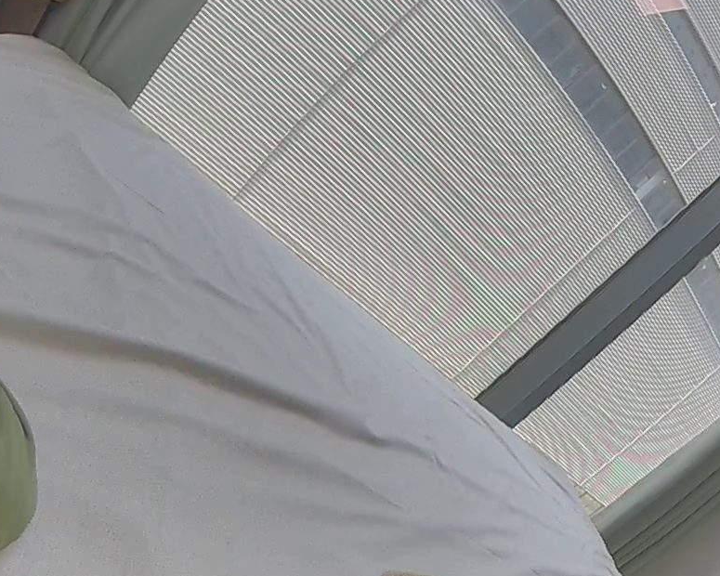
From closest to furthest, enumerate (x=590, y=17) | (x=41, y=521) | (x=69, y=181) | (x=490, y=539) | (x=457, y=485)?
1. (x=41, y=521)
2. (x=69, y=181)
3. (x=490, y=539)
4. (x=457, y=485)
5. (x=590, y=17)

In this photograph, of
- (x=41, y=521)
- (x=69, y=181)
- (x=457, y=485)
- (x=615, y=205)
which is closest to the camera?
(x=41, y=521)

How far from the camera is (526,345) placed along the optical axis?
1.495 m

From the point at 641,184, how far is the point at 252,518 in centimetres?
142.8

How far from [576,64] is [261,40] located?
799mm

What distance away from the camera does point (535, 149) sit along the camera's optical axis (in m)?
1.266

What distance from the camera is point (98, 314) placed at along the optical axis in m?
0.472

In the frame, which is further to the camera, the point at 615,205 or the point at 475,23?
the point at 615,205

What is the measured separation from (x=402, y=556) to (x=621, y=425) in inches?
53.17

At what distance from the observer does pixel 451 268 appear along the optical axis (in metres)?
1.381

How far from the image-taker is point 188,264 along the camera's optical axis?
704 millimetres

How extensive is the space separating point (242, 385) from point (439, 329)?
969mm

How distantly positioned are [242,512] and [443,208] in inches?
41.52

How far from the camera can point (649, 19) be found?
1138 millimetres

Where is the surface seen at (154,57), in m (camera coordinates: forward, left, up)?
(1.023, 0.458, 0.516)

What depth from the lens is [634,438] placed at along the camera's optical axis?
1.534 metres

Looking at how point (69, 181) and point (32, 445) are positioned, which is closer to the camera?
point (32, 445)

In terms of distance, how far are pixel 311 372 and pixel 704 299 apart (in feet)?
4.496

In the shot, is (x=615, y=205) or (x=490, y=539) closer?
(x=490, y=539)

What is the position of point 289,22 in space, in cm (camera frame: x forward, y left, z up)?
(110.8, 17.9, 62.8)

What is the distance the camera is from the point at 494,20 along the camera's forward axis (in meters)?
1.140

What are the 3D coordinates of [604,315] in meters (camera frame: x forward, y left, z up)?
(1.359, -0.747, -0.064)

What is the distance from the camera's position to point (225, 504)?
1.305ft
